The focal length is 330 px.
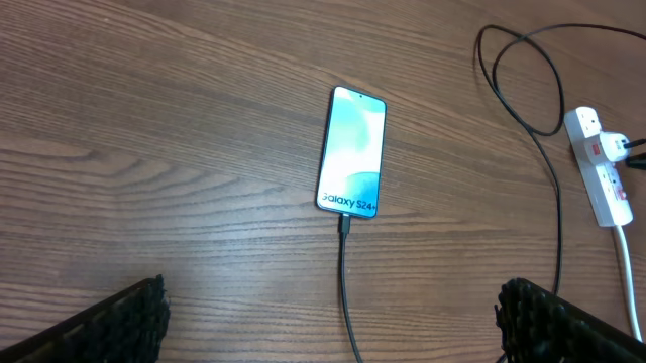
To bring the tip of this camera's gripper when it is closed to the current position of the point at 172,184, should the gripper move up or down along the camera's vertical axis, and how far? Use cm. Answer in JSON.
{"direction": "up", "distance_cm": 3.2}

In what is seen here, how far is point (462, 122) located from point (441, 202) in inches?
5.30

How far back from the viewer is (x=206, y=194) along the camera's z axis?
0.328 meters

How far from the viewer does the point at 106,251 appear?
0.942 feet

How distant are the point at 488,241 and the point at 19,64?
1.829 ft

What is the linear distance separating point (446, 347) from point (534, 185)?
292 mm

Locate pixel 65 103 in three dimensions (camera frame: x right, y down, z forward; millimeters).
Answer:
(-240, -73, 301)

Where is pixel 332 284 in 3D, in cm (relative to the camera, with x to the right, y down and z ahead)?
(1.0, 11.1, 35.4)

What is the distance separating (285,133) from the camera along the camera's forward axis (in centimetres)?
37.5

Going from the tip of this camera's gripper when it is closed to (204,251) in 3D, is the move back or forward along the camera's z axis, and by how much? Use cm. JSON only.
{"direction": "forward", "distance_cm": 22.1}

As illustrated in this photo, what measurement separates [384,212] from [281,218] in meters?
0.128

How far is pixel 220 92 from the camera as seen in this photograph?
0.358m

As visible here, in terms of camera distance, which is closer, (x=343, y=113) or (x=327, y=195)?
(x=327, y=195)

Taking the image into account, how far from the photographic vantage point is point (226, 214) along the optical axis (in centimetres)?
33.1

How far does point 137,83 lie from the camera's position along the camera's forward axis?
1.080ft

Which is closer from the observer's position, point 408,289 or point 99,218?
point 99,218

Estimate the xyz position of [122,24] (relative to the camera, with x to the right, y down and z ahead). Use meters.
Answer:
(-0.209, -0.163, 0.337)

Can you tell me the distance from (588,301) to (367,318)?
38.1 cm

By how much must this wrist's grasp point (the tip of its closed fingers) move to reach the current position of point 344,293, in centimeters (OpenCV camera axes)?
(2.3, 8.6, 25.4)

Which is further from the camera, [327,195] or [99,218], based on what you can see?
[327,195]

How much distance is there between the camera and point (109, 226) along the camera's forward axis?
29.2 centimetres

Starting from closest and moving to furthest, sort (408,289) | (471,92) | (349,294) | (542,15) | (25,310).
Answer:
(25,310)
(349,294)
(408,289)
(471,92)
(542,15)

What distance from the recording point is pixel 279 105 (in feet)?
1.247

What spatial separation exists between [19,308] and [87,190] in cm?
10.3

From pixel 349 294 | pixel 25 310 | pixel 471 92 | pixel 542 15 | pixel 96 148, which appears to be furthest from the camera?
pixel 542 15

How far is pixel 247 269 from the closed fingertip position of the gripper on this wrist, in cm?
24.9

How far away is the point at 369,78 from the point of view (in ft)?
1.440
